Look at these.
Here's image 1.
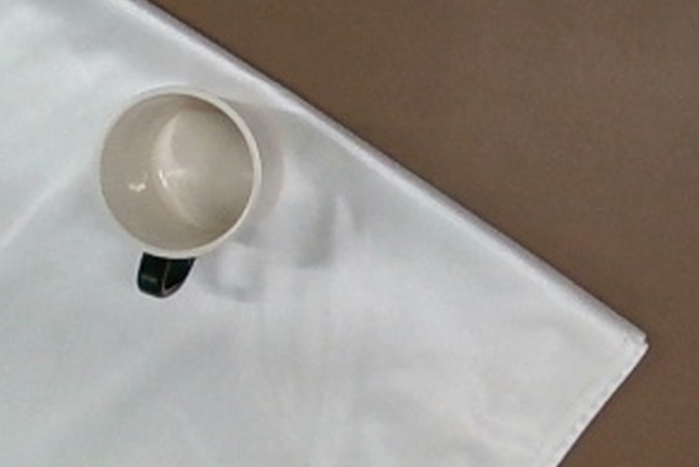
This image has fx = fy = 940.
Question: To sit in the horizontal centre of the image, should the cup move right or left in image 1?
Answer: Right.

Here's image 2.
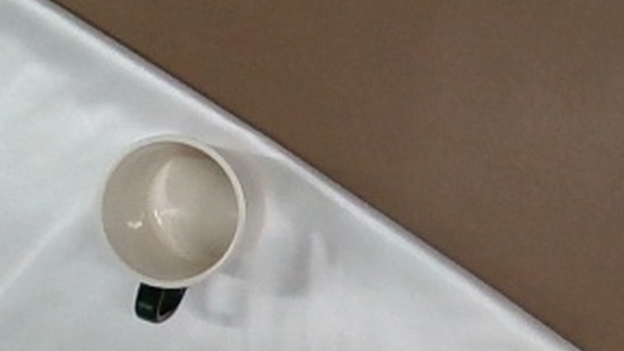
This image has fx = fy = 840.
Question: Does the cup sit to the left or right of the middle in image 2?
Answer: Left.

